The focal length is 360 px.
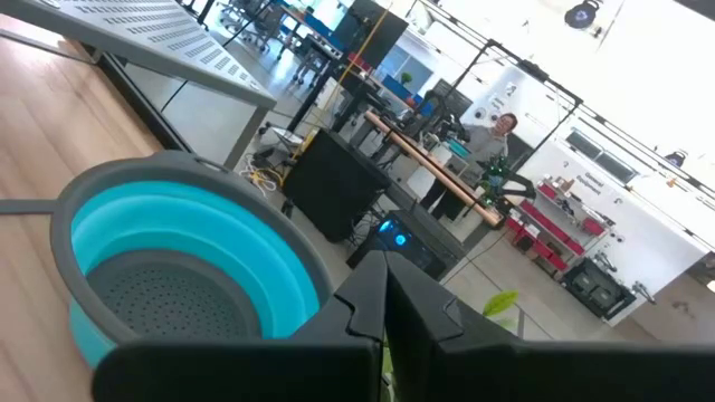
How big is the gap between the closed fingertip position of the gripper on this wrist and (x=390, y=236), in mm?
2330

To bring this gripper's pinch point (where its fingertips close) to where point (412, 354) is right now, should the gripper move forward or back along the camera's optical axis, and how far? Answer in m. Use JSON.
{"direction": "back", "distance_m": 0.038}

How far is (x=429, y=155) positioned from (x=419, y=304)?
283.4 cm

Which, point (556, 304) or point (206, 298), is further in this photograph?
point (556, 304)

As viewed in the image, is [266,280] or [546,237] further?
[546,237]

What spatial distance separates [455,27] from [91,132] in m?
4.440

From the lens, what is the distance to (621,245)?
162.19 inches

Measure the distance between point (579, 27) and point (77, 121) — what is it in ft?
14.932

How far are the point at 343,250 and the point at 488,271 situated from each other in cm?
215.8

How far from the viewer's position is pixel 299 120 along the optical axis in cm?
352.5

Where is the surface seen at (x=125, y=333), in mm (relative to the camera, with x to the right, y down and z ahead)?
(-105, 60, 165)

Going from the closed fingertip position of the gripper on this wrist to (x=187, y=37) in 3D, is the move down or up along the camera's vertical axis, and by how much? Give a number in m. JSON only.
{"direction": "up", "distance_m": 0.174}

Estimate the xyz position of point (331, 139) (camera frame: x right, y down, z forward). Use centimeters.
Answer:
(-16.9, -45.1, 254.4)

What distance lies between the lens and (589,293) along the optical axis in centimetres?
447.3

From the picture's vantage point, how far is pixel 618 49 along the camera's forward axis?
142.78 inches

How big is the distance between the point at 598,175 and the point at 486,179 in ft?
6.561

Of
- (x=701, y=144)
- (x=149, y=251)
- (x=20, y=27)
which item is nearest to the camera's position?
(x=149, y=251)

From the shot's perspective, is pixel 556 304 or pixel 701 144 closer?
pixel 701 144

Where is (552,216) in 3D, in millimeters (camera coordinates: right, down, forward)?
(2398, 156, 4375)

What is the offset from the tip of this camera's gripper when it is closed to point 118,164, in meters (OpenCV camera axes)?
(-0.175, -0.045, 0.141)

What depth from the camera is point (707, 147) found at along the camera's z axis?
354.8 centimetres

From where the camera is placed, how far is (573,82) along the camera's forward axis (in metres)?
3.809

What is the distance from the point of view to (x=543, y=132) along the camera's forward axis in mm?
3542

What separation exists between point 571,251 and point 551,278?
715 millimetres

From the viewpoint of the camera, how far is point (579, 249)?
4315 mm

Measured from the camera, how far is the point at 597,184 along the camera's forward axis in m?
4.079

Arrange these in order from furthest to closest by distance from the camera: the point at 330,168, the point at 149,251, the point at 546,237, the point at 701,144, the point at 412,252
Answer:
1. the point at 546,237
2. the point at 701,144
3. the point at 330,168
4. the point at 412,252
5. the point at 149,251
